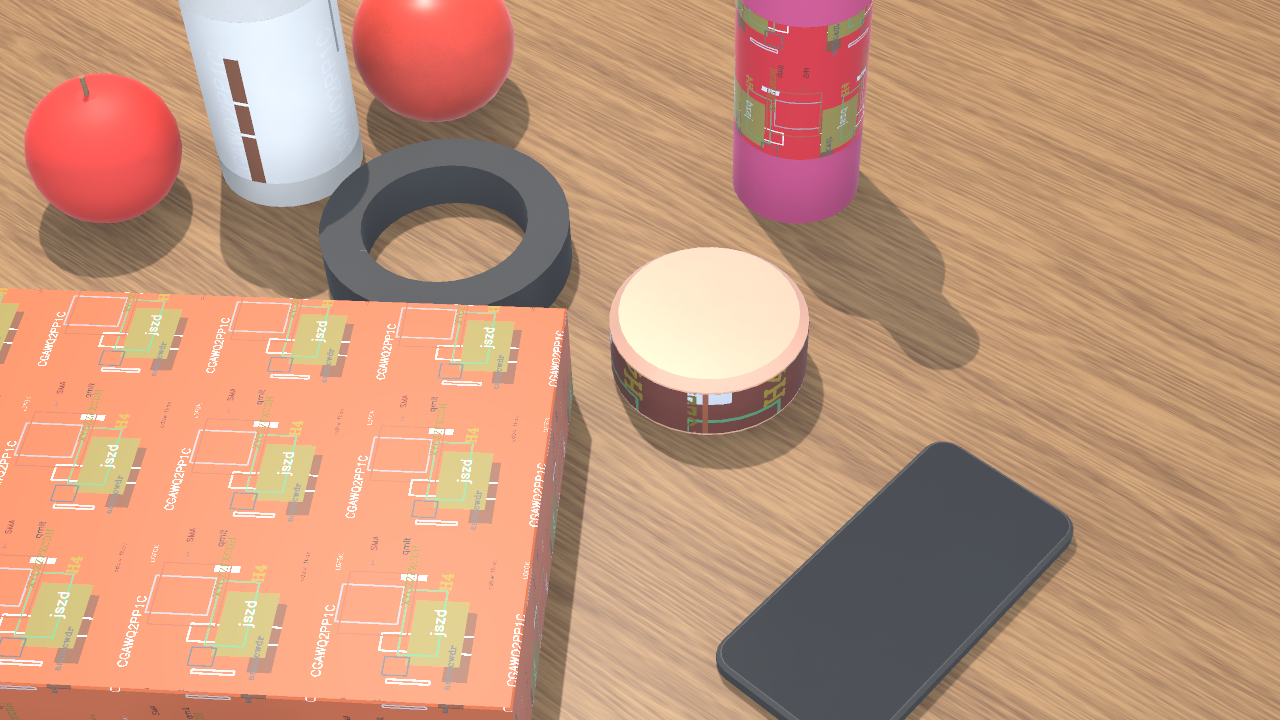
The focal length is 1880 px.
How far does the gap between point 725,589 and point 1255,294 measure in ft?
0.946

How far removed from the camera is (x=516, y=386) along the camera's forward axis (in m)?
0.746

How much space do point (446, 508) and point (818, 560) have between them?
149mm

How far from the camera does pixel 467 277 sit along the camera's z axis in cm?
86.3

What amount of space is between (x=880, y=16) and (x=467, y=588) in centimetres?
44.2

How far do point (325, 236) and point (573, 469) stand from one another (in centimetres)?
16.5

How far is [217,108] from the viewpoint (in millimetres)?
863

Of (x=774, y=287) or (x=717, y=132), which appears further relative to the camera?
(x=717, y=132)

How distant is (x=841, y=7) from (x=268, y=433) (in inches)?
11.65

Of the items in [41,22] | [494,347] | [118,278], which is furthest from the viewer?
[41,22]

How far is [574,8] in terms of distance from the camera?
0.995 metres

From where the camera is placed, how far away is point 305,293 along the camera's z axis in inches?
33.82

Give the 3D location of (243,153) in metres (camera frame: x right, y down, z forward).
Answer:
(-0.185, -0.096, 0.876)

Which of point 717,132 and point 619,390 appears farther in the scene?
point 717,132

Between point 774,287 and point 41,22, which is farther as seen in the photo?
point 41,22

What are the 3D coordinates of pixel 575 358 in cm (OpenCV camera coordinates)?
(-2.8, -0.1, 82.8)

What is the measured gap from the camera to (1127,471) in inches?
30.66

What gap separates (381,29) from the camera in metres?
0.888

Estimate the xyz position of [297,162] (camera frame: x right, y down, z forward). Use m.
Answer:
(-0.160, -0.092, 0.879)

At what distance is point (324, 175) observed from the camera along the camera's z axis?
0.892 metres

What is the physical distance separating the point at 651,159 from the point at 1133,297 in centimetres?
23.7

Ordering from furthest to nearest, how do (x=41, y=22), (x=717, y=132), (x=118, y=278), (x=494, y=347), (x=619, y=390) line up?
(x=41, y=22), (x=717, y=132), (x=118, y=278), (x=619, y=390), (x=494, y=347)

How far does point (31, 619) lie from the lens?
2.222ft
